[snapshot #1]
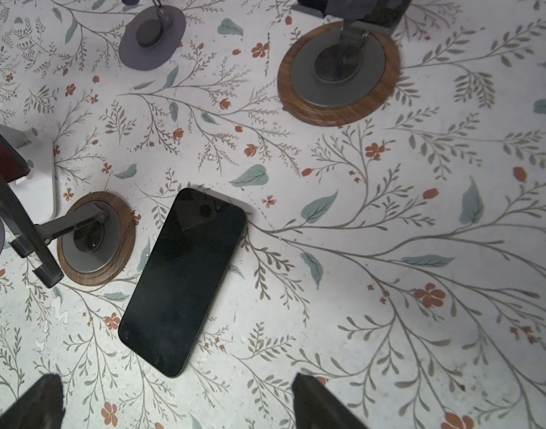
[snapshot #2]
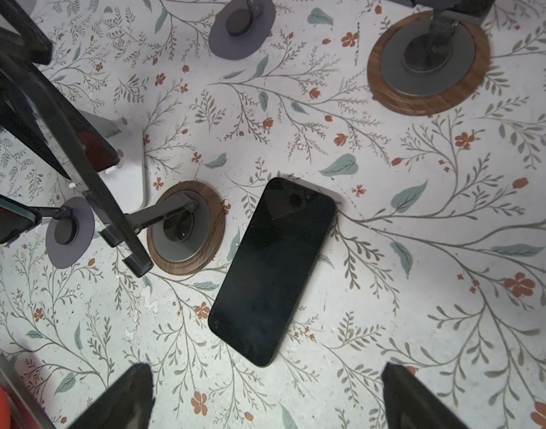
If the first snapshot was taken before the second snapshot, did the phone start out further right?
No
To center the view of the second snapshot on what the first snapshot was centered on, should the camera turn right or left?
Right
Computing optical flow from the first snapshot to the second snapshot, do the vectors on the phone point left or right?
Right
